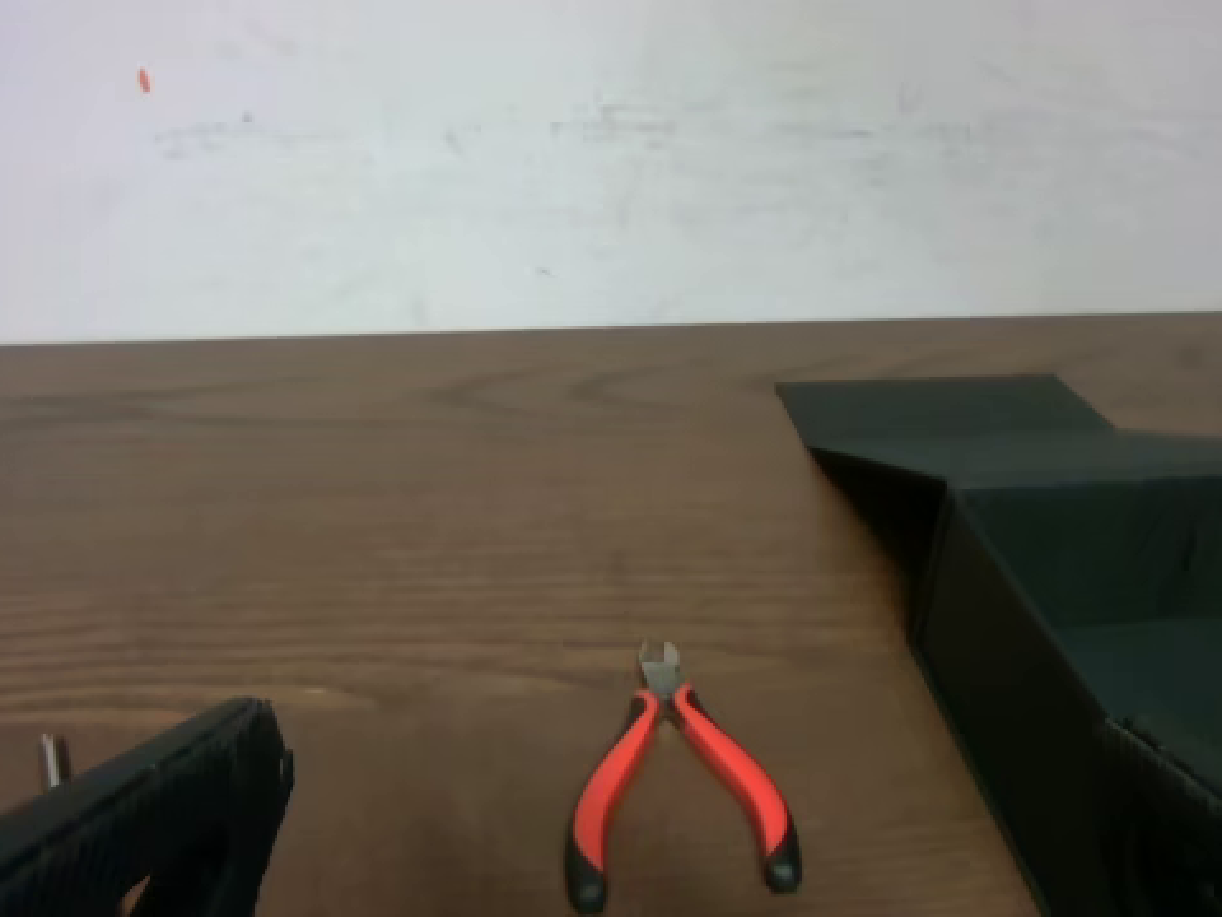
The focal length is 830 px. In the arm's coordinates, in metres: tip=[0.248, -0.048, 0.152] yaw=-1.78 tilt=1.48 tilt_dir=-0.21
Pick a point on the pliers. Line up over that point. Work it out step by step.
Pliers: pixel (665, 699)
Spot straight below the gripper: below the picture
Error right in the picture ≈ -0.003 m
Error up in the picture ≈ 0.158 m
Picture right, in the arm's axes = (cos(yaw), sin(yaw)) = (cos(-1.78), sin(-1.78)) = (-0.208, -0.978)
Picture up, in the arm's axes = (-sin(yaw), cos(yaw)) = (0.978, -0.208)
Move = error right × picture right + error up × picture up = -0.003 × (-0.208, -0.978) + 0.158 × (0.978, -0.208) = (0.155, -0.030) m
Goal = tip + move = (0.248, -0.048) + (0.155, -0.030) = (0.403, -0.078) m
Length of the move = √(0.155² + (-0.030)²) = 0.158 m
Lined up to begin with (within 0.02 m)? 0.158 ≥ 0.02, so no
